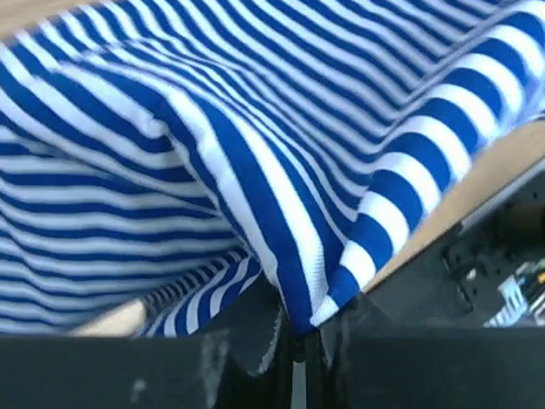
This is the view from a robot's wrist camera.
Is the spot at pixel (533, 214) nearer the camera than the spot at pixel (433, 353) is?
No.
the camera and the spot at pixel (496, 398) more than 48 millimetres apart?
No.
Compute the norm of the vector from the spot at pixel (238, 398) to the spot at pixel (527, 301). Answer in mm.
602 millimetres.
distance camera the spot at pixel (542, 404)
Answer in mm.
31 millimetres.
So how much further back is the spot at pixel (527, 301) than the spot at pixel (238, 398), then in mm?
525 millimetres.
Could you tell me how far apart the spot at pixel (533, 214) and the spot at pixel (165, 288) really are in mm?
462 millimetres.
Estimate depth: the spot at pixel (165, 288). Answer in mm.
164 millimetres.
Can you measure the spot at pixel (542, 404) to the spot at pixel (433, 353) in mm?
7 millimetres.
